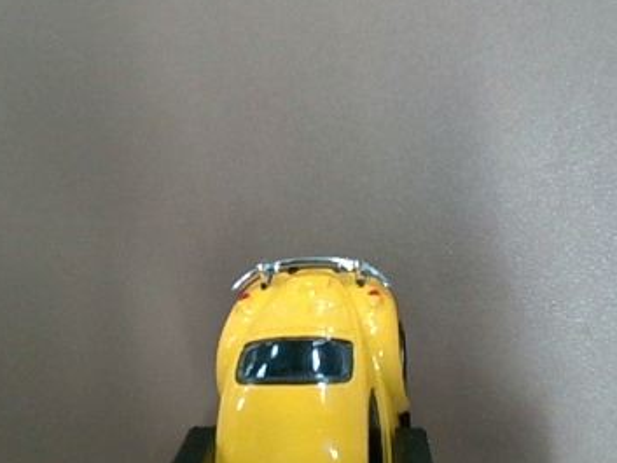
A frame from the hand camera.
Prompt: Given 3.1 inches, is pixel x=589, y=49 nearer the camera than that?
A: Yes B: No
Response: B

Prompt: Of the two, pixel x=266, y=289 and pixel x=194, y=226, which one is farther back?
A: pixel x=266, y=289 B: pixel x=194, y=226
Response: B

Prompt: Determine whether pixel x=63, y=159 is located at a distance greater than 12 inches from the camera.
A: Yes B: No
Response: B

Prompt: Pixel x=544, y=98 is how far from the camera?
A: 23 inches B: 7 inches C: 4 inches D: 13 inches
Response: B

Prompt: So how far away from us is pixel x=387, y=357 in this picture?
A: 13 inches B: 26 inches C: 6 inches D: 3 inches
Response: C

Prompt: Less than 3 inches between the lens and pixel x=460, y=357?
A: No B: Yes
Response: A

Prompt: Quick check: how far is pixel x=63, y=159 from pixel x=194, y=226?
A: 2 inches B: 3 inches
Response: A

